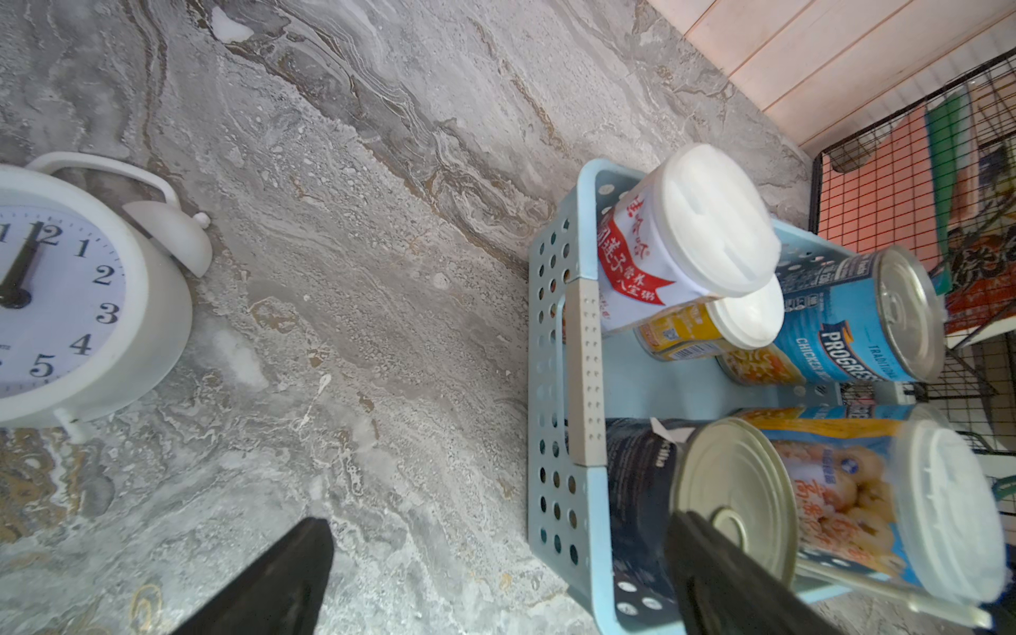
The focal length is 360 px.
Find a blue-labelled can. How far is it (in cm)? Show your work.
Pixel: (862, 329)
Opposite edges: (831, 260), (833, 381)
Size in pixels = √((833 − 831)² + (381 − 260)²) = 121 px
Actual size ≈ 7.9 cm
Distance from the camera = focal length × actual size / size in pixels = 360 × 7.9 / 121 = 23.5 cm
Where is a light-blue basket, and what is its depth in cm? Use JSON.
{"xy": [647, 387], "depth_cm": 27.3}
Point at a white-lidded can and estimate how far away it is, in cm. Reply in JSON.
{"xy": [686, 241], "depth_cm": 14.0}
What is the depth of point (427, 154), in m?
0.237
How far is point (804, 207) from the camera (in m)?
0.431
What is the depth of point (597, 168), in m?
0.181
